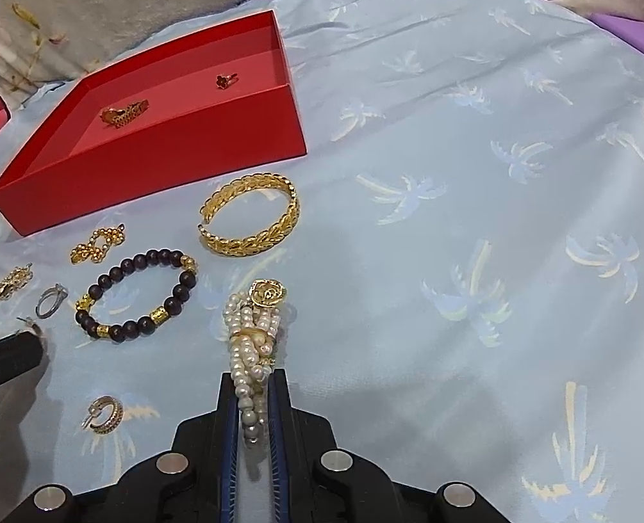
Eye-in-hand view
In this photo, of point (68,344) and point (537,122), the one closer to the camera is point (68,344).
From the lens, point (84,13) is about 46.7 cm away.
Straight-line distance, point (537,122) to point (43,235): 37.6 cm.
